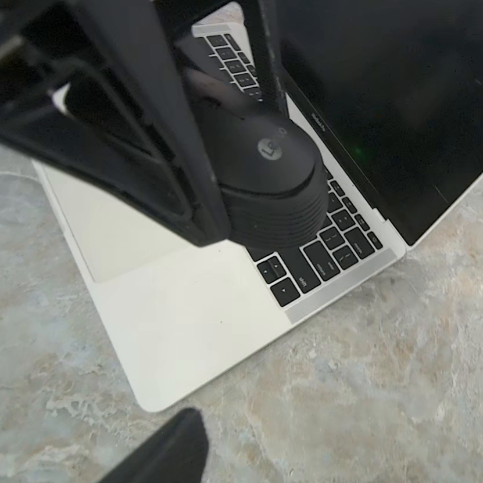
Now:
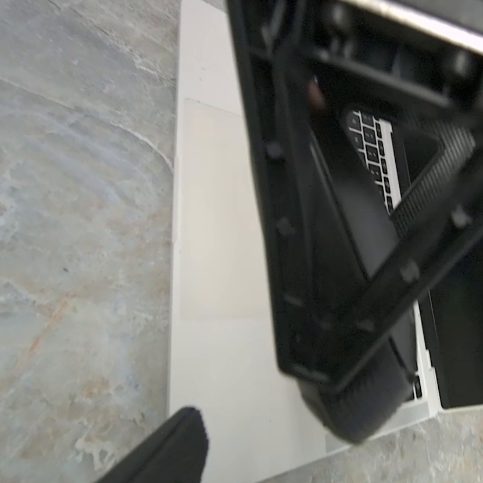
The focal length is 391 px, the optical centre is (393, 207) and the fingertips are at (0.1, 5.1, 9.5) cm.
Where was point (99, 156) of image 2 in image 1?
out of view
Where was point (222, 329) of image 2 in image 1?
[140, 275]
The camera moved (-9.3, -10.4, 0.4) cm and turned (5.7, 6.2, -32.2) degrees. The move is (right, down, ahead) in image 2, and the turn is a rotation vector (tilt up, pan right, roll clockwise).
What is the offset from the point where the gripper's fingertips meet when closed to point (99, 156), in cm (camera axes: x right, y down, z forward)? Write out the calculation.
Match in image 1: out of view, so can't triangulate
Depth by eye ≈ 22.2 cm
Right of the camera ≈ -16.7 cm
Down from the camera ≈ -2.7 cm
Offset = (right, down, depth) - fingertips = (-16.7, -2.7, 22.2) - (0.1, 5.1, 9.5) = (-16.8, -7.8, 12.7) cm
Between the fingers? no
